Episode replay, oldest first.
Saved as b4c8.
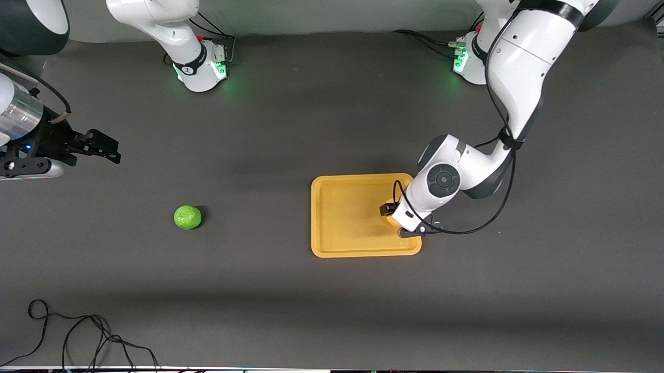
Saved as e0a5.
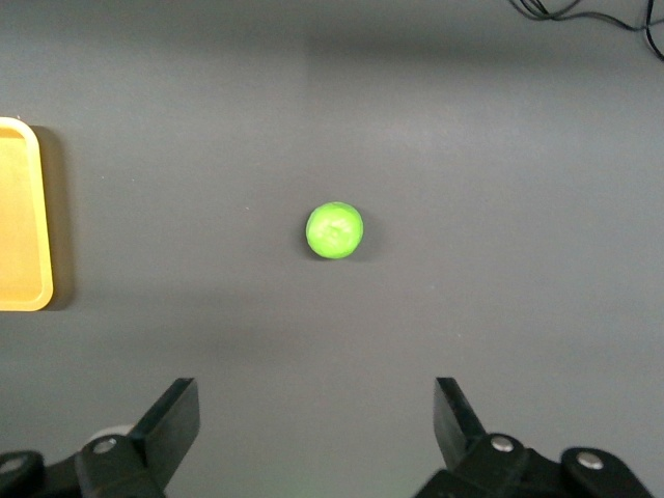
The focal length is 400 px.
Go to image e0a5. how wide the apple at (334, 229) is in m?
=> 0.075
